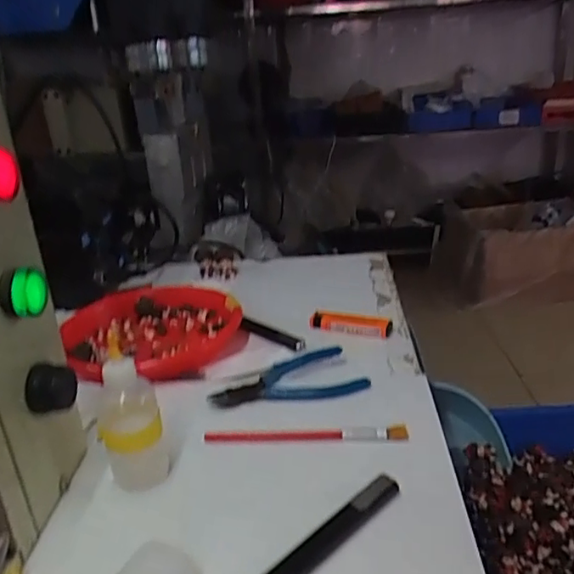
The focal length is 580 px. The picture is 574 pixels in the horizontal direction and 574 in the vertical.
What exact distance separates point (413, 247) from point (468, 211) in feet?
1.692

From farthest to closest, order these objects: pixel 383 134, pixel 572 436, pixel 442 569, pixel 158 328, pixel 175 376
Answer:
pixel 383 134
pixel 572 436
pixel 158 328
pixel 175 376
pixel 442 569

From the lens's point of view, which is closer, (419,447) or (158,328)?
(419,447)

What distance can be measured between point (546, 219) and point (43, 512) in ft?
7.136

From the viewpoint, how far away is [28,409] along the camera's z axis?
0.342 m

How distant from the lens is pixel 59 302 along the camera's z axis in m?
0.657

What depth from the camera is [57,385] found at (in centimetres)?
34.9

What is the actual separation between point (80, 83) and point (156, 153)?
146mm

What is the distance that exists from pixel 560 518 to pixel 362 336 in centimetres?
37.1

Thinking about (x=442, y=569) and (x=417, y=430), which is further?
(x=417, y=430)

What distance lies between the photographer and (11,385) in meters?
0.331

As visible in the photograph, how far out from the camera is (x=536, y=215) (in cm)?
217.2

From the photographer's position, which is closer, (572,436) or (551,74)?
(572,436)

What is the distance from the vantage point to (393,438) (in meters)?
0.407

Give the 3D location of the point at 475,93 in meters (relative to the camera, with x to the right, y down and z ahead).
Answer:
(0.643, -0.658, 1.977)

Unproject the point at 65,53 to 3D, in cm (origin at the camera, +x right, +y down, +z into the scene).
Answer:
(-29.4, -31.0, 77.2)

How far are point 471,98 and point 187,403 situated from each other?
190.1cm

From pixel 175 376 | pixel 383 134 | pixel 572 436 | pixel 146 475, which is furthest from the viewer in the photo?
pixel 383 134

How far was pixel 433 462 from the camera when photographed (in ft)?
1.276

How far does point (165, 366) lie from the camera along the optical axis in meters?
0.496

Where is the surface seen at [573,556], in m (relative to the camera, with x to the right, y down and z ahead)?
(0.334, 0.314, 0.677)

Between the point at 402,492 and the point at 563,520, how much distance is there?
0.443 metres

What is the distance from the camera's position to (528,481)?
0.804m
